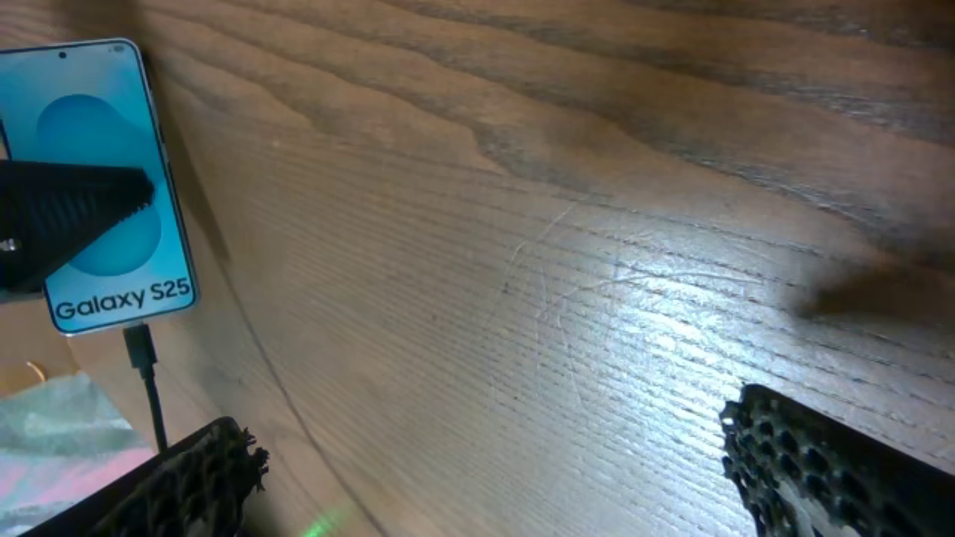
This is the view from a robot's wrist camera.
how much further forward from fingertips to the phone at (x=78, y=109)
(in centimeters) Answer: 18.1 cm or so.
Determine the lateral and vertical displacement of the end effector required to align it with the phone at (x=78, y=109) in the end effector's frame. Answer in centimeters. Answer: Move the gripper 20.2 cm left and 4.2 cm up.
